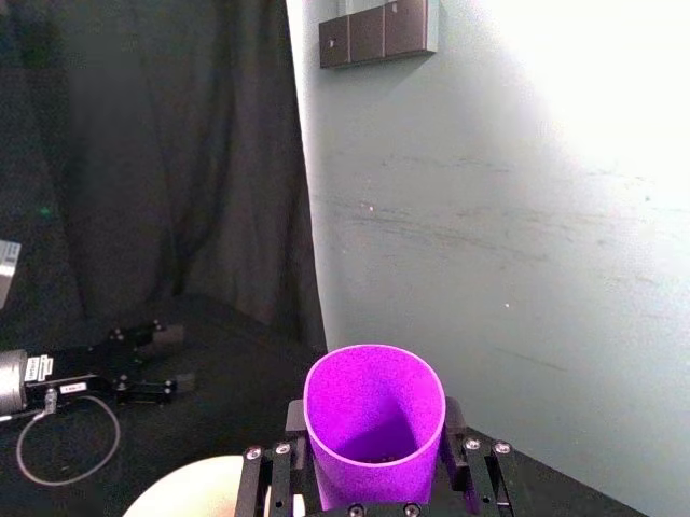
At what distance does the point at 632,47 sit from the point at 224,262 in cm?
83.9

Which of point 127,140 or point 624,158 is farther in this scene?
point 127,140

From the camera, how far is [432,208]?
812 millimetres

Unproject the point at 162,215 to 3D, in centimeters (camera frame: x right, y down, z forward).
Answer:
(-37.4, -8.9, 87.0)

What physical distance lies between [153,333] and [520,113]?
0.613m

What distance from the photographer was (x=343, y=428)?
0.171m

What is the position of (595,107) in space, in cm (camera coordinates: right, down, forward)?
(35.3, -21.4, 59.1)

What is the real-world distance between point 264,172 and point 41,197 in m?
0.430

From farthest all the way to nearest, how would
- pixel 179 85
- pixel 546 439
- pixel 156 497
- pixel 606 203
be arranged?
pixel 179 85, pixel 546 439, pixel 606 203, pixel 156 497

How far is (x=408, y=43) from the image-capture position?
2.432ft

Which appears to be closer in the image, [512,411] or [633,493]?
[633,493]

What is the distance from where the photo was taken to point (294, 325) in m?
1.008

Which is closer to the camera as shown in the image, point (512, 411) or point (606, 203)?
point (606, 203)

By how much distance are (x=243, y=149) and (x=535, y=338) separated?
27.92 inches

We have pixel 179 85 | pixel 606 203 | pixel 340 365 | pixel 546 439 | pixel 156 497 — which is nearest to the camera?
pixel 340 365

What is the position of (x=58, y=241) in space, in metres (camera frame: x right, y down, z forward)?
(-0.514, -0.032, 0.757)

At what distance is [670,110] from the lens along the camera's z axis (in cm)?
53.5

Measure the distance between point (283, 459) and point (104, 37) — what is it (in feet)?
2.797

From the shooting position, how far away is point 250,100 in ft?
3.047

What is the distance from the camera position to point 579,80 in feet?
1.960

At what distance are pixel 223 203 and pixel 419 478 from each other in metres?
0.889

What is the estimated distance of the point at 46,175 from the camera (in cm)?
72.5

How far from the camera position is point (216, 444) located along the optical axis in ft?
1.615
